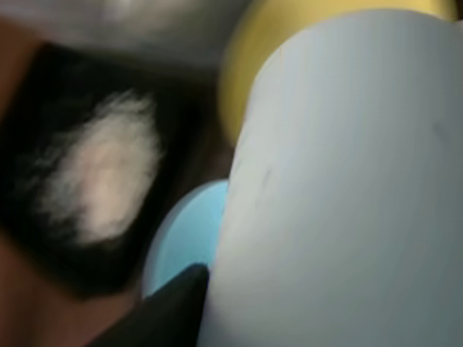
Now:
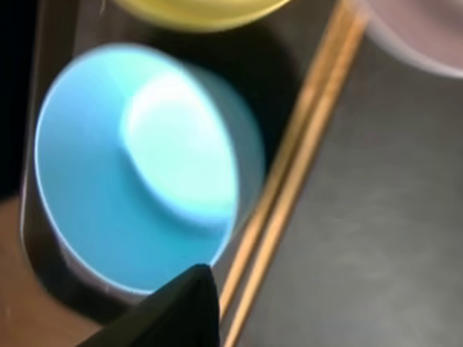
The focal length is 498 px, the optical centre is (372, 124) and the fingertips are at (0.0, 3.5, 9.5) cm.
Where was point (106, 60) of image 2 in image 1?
[213, 192]
